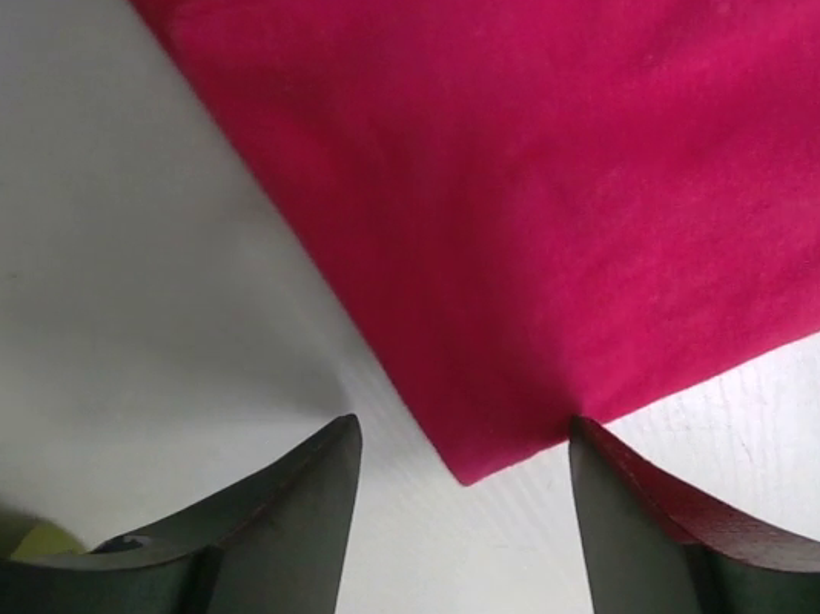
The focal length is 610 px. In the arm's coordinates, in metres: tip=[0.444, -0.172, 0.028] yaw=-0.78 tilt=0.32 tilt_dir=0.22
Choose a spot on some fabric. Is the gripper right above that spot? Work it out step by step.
Fabric: pixel (573, 192)
Going straight down, the gripper lands at: (445, 408)
Gap right in the image ≈ 0.027 m
Gap up in the image ≈ 0.056 m
Image right, in the arm's axes = (cos(yaw), sin(yaw)) = (cos(-0.78), sin(-0.78)) = (0.711, -0.703)
Image up, in the arm's axes = (-sin(yaw), cos(yaw)) = (0.703, 0.711)
Move = gap right × image right + gap up × image up = 0.027 × (0.711, -0.703) + 0.056 × (0.703, 0.711) = (0.059, 0.021) m
Target = tip + move = (0.444, -0.172) + (0.059, 0.021) = (0.503, -0.151) m
Length of the move = √(0.059² + 0.021²) = 0.063 m
Lined up (within 0.02 m)? 0.063 ≥ 0.02, so no
